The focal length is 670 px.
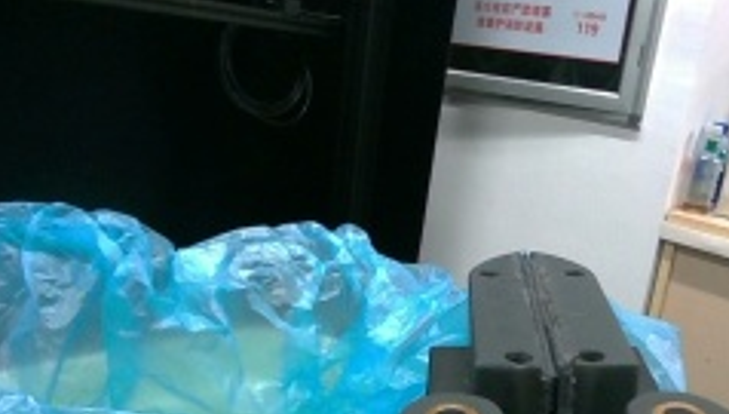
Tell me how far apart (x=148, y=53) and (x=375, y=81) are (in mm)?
497

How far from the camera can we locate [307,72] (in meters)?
1.687

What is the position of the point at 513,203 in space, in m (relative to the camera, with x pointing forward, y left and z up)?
(1.721, -0.393, 0.008)

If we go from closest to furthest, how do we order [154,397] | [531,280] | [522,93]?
1. [531,280]
2. [154,397]
3. [522,93]

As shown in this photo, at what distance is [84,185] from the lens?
55.87 inches

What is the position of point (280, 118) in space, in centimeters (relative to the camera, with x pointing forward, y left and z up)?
(166.7, 19.1, 20.8)

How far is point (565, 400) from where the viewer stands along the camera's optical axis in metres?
0.081

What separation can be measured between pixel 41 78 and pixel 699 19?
1283mm

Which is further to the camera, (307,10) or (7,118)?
(307,10)

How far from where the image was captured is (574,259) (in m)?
1.602

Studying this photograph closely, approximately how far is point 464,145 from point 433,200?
0.195 metres

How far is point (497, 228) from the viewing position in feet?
5.784

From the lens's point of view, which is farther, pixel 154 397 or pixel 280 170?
pixel 280 170

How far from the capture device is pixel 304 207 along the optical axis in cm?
177.6

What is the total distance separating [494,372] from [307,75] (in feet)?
5.400

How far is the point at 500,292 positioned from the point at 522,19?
63.90 inches

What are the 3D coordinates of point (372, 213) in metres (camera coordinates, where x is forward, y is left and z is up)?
(1.734, -0.027, -0.018)

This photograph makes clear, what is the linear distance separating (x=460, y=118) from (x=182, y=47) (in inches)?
28.40

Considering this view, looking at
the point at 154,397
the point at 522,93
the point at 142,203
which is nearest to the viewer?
the point at 154,397

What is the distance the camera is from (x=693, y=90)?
1.377 metres

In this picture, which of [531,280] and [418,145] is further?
[418,145]

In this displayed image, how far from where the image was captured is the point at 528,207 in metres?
1.685

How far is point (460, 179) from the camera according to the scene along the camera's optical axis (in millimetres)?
1839
